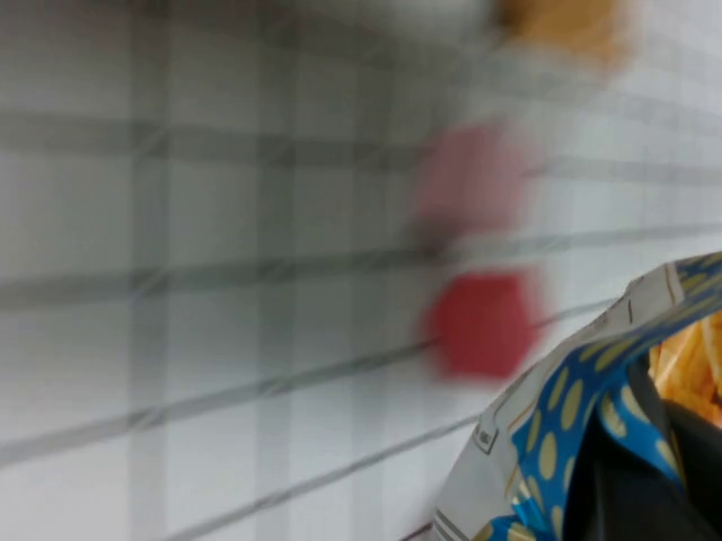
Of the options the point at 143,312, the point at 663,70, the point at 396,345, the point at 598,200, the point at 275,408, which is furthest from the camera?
the point at 663,70

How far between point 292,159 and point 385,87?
6.1cm

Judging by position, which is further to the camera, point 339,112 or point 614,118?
point 614,118

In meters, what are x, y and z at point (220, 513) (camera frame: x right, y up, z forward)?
(-0.047, -0.081, 0.238)

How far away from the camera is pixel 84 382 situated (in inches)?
8.07

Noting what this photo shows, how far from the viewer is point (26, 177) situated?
19.2cm

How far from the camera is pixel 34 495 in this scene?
0.195m

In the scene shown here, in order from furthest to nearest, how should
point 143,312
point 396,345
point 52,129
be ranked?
1. point 396,345
2. point 143,312
3. point 52,129

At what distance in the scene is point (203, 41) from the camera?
229 mm

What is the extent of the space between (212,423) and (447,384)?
0.129 m

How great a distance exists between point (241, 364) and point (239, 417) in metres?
0.019

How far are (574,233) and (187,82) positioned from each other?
26.3 centimetres

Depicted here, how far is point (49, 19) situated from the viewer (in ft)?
0.638

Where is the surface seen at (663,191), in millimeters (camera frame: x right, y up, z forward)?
(223, 64, 500)

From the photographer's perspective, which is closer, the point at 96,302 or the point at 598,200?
the point at 96,302

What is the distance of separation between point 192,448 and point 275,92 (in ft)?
0.425

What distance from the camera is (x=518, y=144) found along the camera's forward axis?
36.2 centimetres

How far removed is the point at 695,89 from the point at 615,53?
0.143m

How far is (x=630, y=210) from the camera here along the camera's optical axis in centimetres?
46.0

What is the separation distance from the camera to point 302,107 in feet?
0.853

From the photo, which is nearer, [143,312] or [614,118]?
[143,312]

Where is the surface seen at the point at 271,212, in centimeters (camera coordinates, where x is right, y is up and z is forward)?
(-3.2, 2.5, 25.1)

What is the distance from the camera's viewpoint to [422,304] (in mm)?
312
